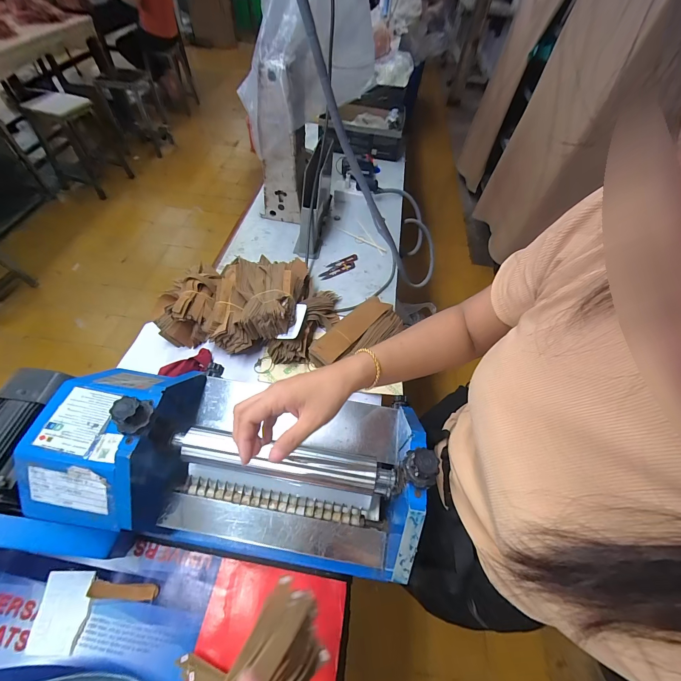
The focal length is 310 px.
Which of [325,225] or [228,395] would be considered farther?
[325,225]

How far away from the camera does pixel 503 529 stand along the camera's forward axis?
24.2 centimetres

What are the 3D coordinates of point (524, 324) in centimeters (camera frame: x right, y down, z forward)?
(16.3, -1.4, 27.6)

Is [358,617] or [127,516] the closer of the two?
[127,516]

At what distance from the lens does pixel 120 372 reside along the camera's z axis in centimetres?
49.7

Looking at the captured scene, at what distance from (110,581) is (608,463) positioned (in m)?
0.651

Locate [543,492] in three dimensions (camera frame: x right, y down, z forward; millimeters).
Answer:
(145, 109, 222)

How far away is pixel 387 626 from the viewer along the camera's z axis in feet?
3.608

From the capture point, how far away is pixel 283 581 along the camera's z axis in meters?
0.379

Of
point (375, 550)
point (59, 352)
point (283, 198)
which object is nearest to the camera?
point (375, 550)

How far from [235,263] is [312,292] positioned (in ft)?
0.662

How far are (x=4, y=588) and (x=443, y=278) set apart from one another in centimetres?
224.0

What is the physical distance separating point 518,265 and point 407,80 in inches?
62.89

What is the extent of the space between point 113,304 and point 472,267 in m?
2.211

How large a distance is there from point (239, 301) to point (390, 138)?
3.196ft

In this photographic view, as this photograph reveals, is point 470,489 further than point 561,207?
No

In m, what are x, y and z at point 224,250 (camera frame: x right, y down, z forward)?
(-0.333, -0.258, 0.891)

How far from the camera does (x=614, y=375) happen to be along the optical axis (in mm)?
199

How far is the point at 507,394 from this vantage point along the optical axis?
0.854 feet

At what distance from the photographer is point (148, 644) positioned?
0.437 meters

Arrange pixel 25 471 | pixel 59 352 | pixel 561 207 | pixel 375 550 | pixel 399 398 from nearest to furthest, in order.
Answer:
pixel 25 471, pixel 399 398, pixel 375 550, pixel 561 207, pixel 59 352

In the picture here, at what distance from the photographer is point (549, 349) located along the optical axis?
233mm

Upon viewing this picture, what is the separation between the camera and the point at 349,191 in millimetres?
1070
